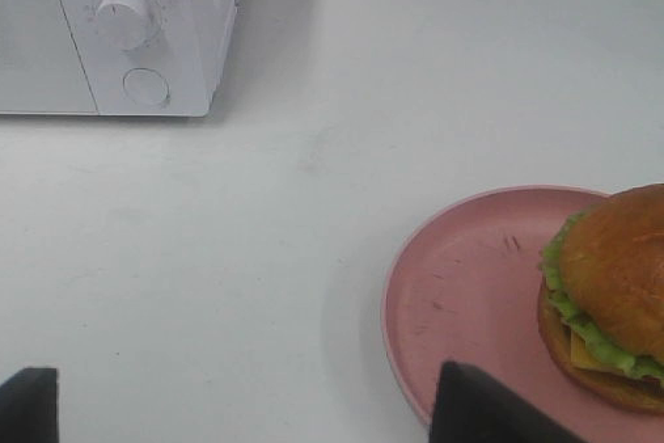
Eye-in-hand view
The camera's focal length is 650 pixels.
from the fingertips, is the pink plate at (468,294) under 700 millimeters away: Yep
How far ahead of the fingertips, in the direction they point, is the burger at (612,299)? Looks like 170 millimeters.
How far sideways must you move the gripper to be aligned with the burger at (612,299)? Roughly 173 millimeters to the right for the burger at (612,299).
